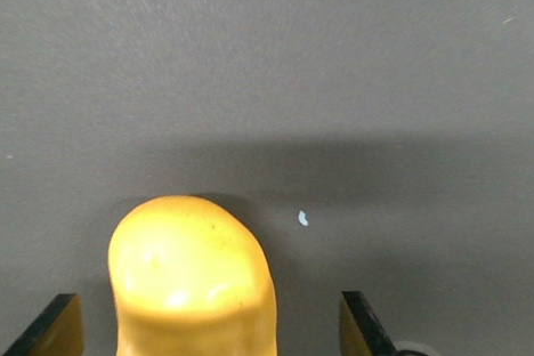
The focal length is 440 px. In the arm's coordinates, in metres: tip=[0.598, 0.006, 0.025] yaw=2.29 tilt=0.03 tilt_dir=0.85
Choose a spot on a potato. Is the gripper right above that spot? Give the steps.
Potato: at (194, 304)
Spot straight below the gripper: (212, 321)
Offset right in the picture: about -0.004 m
Offset up in the picture: about 0.015 m
Picture right, in the arm's axes = (cos(yaw), sin(yaw)) = (cos(2.29), sin(2.29)) = (-0.659, 0.752)
Picture up, in the arm's axes = (-sin(yaw), cos(yaw)) = (-0.752, -0.659)
Move = offset right * picture right + offset up * picture up = -0.004 * (-0.659, 0.752) + 0.015 * (-0.752, -0.659) = (-0.009, -0.013) m
Target = tip + move = (0.598, 0.006) + (-0.009, -0.013) = (0.589, -0.007) m
Distance to move = sqrt((-0.009)^2 + (-0.013)^2) = 0.016 m
Lined up (within 0.02 m)? 0.016 < 0.02, so yes
